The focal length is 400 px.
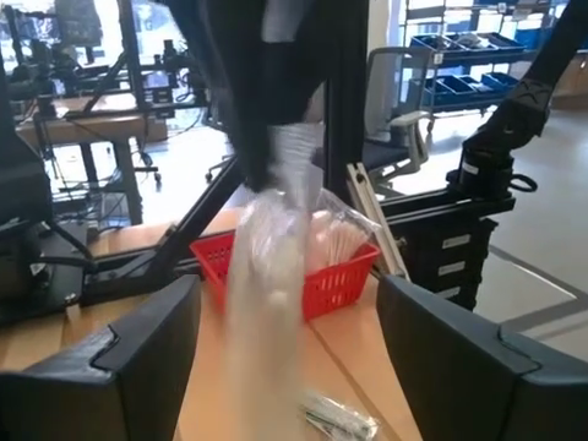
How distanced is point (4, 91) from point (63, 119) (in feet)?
4.396

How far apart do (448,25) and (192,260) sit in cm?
476.3

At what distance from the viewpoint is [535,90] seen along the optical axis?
0.495m

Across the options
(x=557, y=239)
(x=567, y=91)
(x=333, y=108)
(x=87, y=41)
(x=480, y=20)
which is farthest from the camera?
(x=567, y=91)

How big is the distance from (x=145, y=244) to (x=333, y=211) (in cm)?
25.0

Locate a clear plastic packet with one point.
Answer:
(276,262)

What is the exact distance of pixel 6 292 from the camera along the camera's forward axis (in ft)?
1.175

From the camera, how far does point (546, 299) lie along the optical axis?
183.7cm

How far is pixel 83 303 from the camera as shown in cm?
38.7

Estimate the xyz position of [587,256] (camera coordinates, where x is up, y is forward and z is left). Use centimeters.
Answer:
(-18.9, 217.8, -151.5)

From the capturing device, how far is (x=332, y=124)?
43.2 centimetres

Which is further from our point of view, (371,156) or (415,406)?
(371,156)

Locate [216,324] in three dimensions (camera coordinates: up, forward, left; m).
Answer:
(-0.097, 0.366, 0.073)

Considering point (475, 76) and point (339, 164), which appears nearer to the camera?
point (339, 164)

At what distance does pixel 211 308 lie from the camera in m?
0.389

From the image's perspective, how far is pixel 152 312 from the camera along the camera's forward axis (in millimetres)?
77

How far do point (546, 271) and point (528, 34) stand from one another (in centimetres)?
378.5

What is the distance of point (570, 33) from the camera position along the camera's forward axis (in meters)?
0.454
